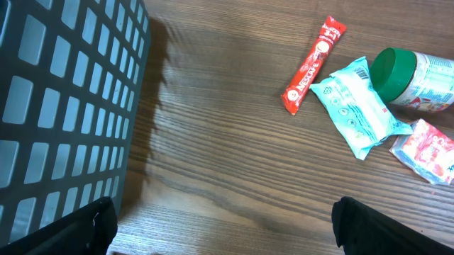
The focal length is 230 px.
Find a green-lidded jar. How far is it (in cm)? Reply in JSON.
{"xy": [412, 75], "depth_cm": 26.5}
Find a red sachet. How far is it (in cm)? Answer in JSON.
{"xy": [333, 29], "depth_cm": 33.3}
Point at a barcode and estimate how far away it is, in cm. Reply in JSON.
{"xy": [360, 71], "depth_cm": 30.1}
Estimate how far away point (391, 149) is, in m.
0.314
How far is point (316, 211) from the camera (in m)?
0.316
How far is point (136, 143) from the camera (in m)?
0.340
